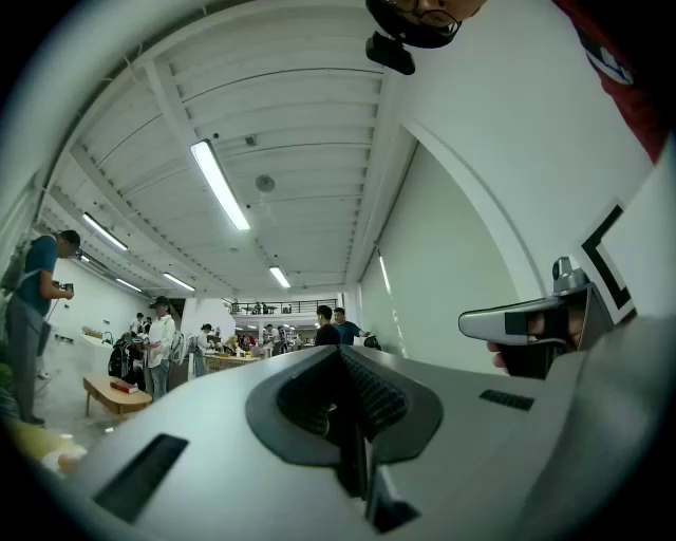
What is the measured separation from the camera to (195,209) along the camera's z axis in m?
1.966

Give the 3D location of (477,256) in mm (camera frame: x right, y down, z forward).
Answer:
(942, -78, 866)

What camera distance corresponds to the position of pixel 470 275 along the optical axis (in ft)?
3.078

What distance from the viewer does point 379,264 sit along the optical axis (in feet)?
9.051

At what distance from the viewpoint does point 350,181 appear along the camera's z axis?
199.9 cm

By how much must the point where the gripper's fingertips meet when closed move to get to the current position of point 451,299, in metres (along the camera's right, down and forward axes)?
(0.928, 0.207, 1.024)

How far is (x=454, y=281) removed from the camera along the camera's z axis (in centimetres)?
109.5

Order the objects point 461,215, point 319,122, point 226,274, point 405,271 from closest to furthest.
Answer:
point 461,215 → point 319,122 → point 405,271 → point 226,274

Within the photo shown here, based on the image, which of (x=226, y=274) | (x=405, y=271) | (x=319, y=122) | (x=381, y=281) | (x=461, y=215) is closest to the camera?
(x=461, y=215)

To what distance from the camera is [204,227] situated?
92.48 inches

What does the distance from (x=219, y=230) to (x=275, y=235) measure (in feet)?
3.465

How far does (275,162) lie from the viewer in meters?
1.621

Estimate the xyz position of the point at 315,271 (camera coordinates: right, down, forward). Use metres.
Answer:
(-0.598, 0.086, 4.334)

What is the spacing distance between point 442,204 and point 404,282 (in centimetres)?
106.5

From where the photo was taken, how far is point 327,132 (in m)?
1.394

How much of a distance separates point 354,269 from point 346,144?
106.24 inches

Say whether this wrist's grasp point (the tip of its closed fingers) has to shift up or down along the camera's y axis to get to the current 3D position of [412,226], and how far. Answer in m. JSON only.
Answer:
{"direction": "up", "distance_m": 0.521}

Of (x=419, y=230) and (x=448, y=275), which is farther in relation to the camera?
(x=419, y=230)

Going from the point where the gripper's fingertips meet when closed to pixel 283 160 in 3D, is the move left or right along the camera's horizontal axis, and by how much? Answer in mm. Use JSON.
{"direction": "left", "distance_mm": 636}

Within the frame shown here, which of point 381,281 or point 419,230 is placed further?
point 381,281

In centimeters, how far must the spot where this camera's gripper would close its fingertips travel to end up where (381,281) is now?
266.2

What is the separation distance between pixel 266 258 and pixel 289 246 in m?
0.733

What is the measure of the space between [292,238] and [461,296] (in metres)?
2.781

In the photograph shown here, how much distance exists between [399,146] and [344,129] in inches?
23.65

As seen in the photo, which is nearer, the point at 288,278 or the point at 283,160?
the point at 283,160

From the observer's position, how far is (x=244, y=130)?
1.212 m

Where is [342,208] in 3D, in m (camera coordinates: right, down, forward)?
(0.089, -0.938, 2.439)
